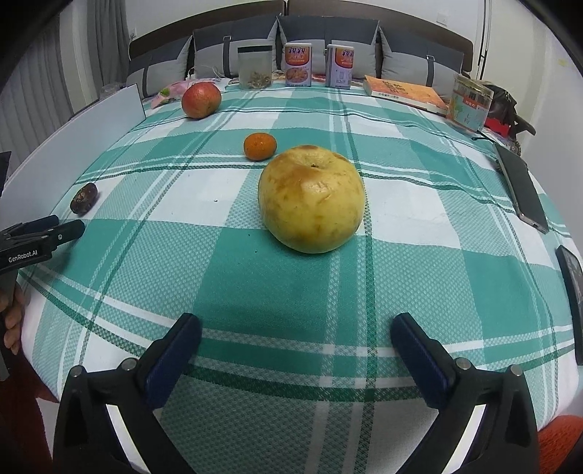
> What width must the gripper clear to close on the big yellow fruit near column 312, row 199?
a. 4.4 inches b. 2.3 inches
b
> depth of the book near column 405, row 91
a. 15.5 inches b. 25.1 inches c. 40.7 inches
a
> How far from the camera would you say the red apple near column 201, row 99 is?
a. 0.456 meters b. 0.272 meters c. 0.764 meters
b
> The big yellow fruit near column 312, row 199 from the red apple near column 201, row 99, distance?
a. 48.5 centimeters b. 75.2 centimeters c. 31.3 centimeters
c
